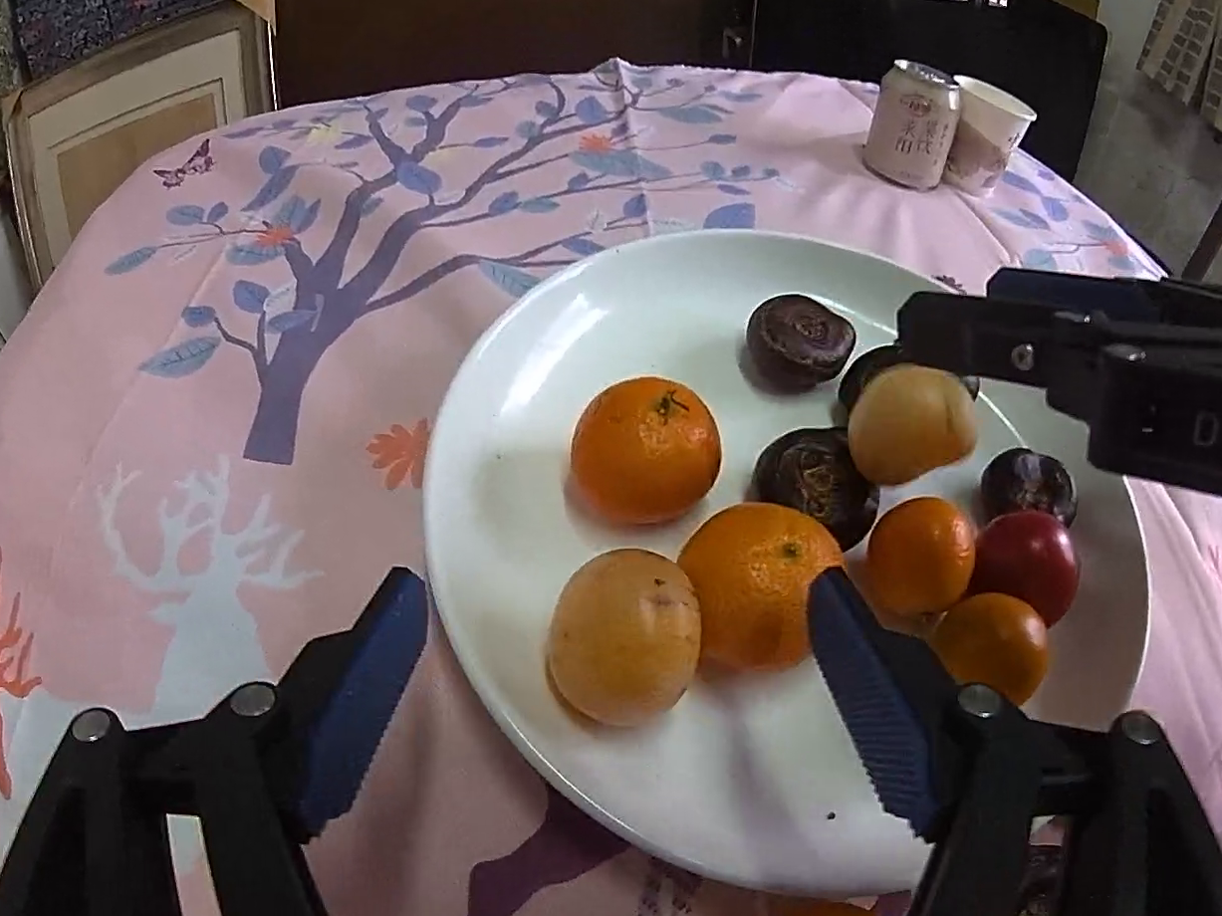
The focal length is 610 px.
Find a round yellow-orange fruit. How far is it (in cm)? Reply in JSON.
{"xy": [754, 558], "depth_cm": 14.4}
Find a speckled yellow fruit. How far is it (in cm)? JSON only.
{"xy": [626, 620], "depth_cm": 13.4}
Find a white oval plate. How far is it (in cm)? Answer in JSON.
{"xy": [749, 787], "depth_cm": 13.8}
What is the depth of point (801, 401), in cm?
23.2
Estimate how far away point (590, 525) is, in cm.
19.2
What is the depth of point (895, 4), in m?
0.875
